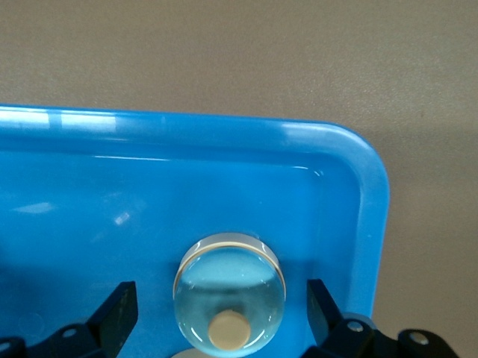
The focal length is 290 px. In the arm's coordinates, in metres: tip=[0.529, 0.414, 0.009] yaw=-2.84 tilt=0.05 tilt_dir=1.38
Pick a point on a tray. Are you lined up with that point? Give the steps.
Tray: pixel (110, 192)
Where the gripper would land: (221, 285)
Gap right in the image ≈ -0.062 m
Gap up in the image ≈ 0.053 m
Image right, in the arm's axes = (cos(yaw), sin(yaw)) = (cos(-2.84), sin(-2.84)) = (-0.955, -0.297)
Image up, in the arm's axes = (-sin(yaw), cos(yaw)) = (0.297, -0.955)
Move = gap right * image right + gap up * image up = -0.062 * (-0.955, -0.297) + 0.053 * (0.297, -0.955) = (0.075, -0.032) m
Target = tip + move = (0.529, 0.414) + (0.075, -0.032) = (0.604, 0.382) m
Distance to move = sqrt(0.075^2 + (-0.032)^2) = 0.082 m
Lined up (within 0.02 m)? 0.082 >= 0.02, so no
